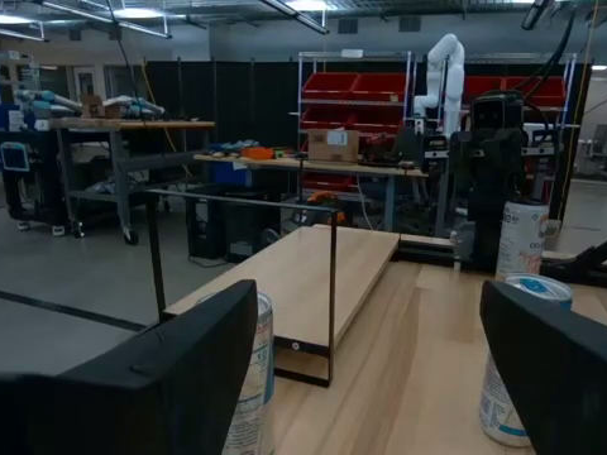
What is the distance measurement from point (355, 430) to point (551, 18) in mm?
5371

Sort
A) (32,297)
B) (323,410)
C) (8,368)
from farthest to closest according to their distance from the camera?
1. (32,297)
2. (8,368)
3. (323,410)

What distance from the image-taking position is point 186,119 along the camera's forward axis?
428.5 centimetres

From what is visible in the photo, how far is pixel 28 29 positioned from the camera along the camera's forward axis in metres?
4.974

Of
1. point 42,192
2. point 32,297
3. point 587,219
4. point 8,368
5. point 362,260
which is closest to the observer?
point 362,260

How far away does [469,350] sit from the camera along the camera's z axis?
18.02 inches

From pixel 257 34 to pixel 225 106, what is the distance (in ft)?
4.115

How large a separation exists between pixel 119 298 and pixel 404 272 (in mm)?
2205

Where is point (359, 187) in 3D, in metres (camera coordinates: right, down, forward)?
(0.457, -0.319, 3.264)

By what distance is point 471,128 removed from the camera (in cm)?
58.8

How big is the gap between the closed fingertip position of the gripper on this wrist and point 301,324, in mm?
326

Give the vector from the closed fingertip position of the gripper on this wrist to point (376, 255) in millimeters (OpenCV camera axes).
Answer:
(97, 25, 537)

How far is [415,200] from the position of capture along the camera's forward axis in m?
3.248

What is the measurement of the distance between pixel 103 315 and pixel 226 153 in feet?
4.798

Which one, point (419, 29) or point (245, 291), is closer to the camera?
point (245, 291)

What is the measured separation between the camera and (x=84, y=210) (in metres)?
3.811

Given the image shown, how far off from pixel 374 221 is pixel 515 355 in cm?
330.2

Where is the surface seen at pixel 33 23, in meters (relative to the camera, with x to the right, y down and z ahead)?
(-3.042, -2.316, 4.916)

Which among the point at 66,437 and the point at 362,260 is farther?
the point at 362,260

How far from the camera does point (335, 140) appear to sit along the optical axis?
2895mm

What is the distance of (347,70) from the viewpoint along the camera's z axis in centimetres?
374.2

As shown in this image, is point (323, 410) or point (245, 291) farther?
point (323, 410)

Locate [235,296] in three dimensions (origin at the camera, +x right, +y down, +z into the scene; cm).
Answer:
(-1.5, 1.5, 9.3)

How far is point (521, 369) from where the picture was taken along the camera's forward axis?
8.4 centimetres

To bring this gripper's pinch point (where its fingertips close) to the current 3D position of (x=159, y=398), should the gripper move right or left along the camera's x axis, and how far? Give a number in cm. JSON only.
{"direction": "left", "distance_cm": 4.1}

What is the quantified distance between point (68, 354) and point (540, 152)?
6.871 ft

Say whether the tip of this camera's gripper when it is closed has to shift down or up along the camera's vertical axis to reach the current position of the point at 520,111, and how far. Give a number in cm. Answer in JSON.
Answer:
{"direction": "up", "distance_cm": 18.4}
